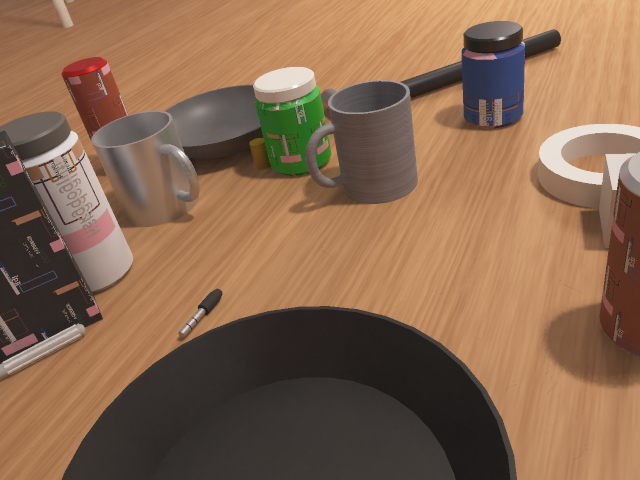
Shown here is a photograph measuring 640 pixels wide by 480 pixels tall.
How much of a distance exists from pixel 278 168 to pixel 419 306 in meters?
0.267

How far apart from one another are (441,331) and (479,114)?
31.7 cm

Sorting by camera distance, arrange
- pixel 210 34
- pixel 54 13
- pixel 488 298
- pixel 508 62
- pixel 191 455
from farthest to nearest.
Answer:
pixel 54 13 > pixel 210 34 > pixel 508 62 > pixel 488 298 > pixel 191 455

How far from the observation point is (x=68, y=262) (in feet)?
1.509

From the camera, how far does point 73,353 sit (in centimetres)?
46.9

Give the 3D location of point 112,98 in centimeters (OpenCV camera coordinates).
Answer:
(-24.4, -16.6, 68.1)

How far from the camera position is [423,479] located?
1.062 feet

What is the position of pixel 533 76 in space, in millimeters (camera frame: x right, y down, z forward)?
(274, -210, 745)

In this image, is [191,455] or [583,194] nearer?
[191,455]

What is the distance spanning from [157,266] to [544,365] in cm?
34.9

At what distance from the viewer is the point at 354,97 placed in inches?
22.78

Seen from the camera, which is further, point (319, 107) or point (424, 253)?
point (319, 107)

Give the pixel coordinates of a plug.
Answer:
(202, 311)

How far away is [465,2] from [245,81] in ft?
1.468

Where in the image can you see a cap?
[260,154]

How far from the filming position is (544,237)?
0.481 meters

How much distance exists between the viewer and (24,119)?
19.02 inches

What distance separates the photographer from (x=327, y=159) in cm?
64.5

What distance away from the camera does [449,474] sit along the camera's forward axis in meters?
0.323
